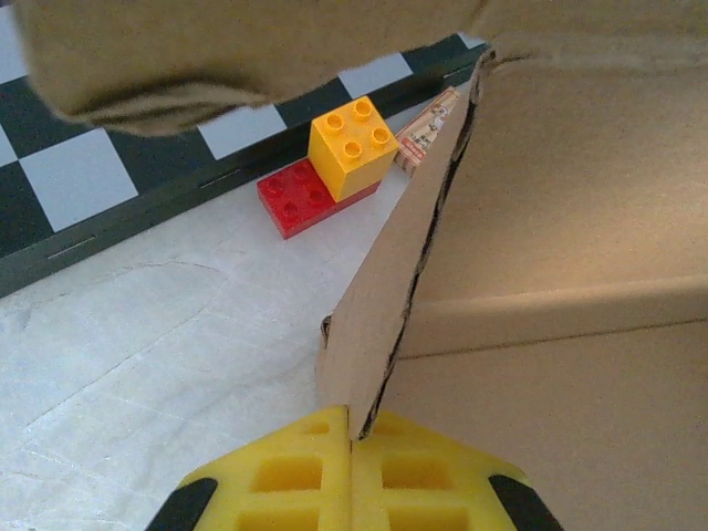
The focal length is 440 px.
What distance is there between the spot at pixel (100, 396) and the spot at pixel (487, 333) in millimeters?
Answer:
200 mm.
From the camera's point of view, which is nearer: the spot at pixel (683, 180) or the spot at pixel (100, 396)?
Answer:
The spot at pixel (683, 180).
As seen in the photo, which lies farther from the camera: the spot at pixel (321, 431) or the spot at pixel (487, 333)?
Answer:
The spot at pixel (487, 333).
